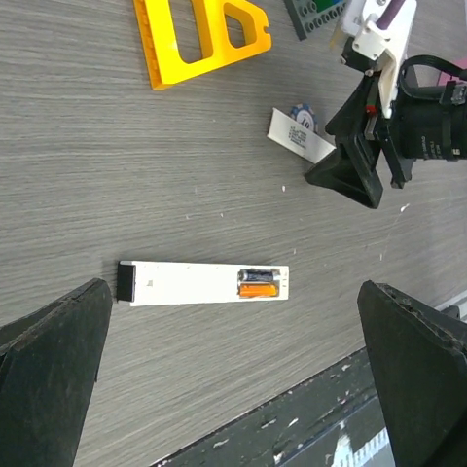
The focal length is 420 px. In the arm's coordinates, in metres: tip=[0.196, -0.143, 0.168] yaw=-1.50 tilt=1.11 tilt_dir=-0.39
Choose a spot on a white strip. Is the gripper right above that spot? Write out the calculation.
White strip: at (288, 133)
Going straight down, the gripper lands at: (75, 274)
Error right in the picture: about 0.195 m
Error up in the picture: about 0.131 m
Picture right, in the arm's axes = (cos(yaw), sin(yaw)) = (cos(-1.50), sin(-1.50)) = (0.071, -0.997)
Picture up, in the arm's axes = (-sin(yaw), cos(yaw)) = (0.997, 0.071)
Move = error right * picture right + error up * picture up = 0.195 * (0.071, -0.997) + 0.131 * (0.997, 0.071) = (0.144, -0.185) m
Target = tip + move = (0.196, -0.143) + (0.144, -0.185) = (0.340, -0.328) m
Length of the move = sqrt(0.144^2 + (-0.185)^2) = 0.234 m
Lined up (within 0.02 m)? 0.234 >= 0.02, so no
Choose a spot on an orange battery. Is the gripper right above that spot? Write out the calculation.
Orange battery: at (251, 291)
Going straight down, the gripper lands at: (75, 274)
Error right in the picture: about 0.133 m
Error up in the picture: about -0.015 m
Picture right, in the arm's axes = (cos(yaw), sin(yaw)) = (cos(-1.50), sin(-1.50)) = (0.071, -0.997)
Picture up, in the arm's axes = (-sin(yaw), cos(yaw)) = (0.997, 0.071)
Move = error right * picture right + error up * picture up = 0.133 * (0.071, -0.997) + (-0.015) * (0.997, 0.071) = (-0.006, -0.134) m
Target = tip + move = (0.196, -0.143) + (-0.006, -0.134) = (0.190, -0.277) m
Length of the move = sqrt((-0.006)^2 + (-0.134)^2) = 0.134 m
Lined up (within 0.02 m)? 0.134 >= 0.02, so no
